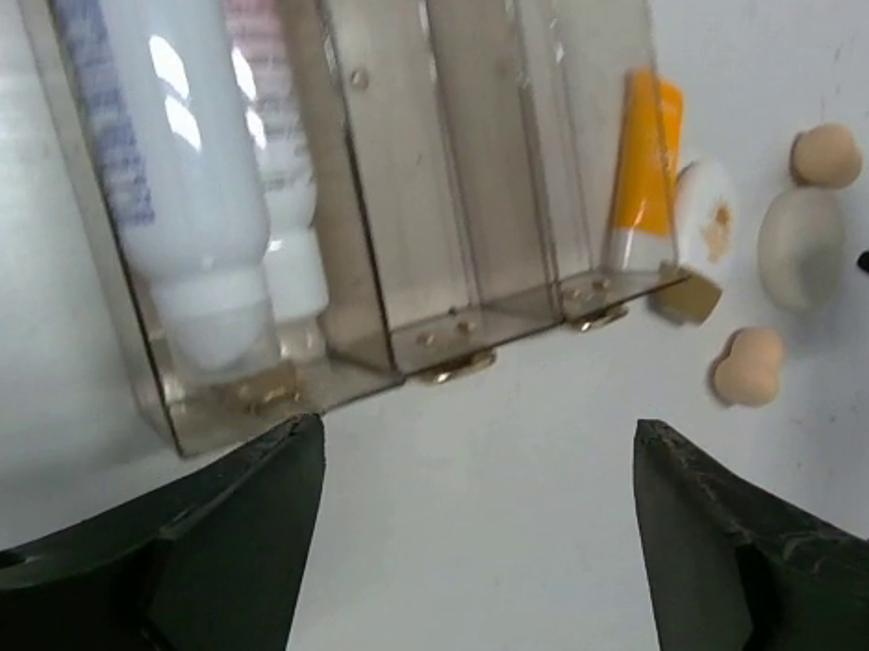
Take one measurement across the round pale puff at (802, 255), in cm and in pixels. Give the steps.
Physical size ≈ 8.7 cm
Endpoints: (802, 188), (802, 310)
Size in the image = 310 - 188 = 122 px
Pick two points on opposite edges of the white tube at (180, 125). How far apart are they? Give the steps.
Physical size ≈ 4.2 cm
Endpoints: (94, 149), (242, 108)
Size in the image = sqrt((242 - 94)^2 + (149 - 108)^2) = 154 px
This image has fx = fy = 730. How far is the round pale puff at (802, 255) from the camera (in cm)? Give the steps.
Depth = focal length * physical size / size in the image = 730 * 8.7 / 122 = 52.1 cm
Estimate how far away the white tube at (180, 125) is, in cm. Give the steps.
Depth = focal length * physical size / size in the image = 730 * 4.2 / 154 = 19.9 cm
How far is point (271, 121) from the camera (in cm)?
24.2
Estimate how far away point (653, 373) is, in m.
0.443
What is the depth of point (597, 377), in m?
0.414
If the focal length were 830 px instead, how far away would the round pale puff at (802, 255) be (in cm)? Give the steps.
Depth = focal length * physical size / size in the image = 830 * 8.7 / 122 = 59.2 cm
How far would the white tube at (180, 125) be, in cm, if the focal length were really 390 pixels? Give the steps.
Depth = focal length * physical size / size in the image = 390 * 4.2 / 154 = 10.6 cm
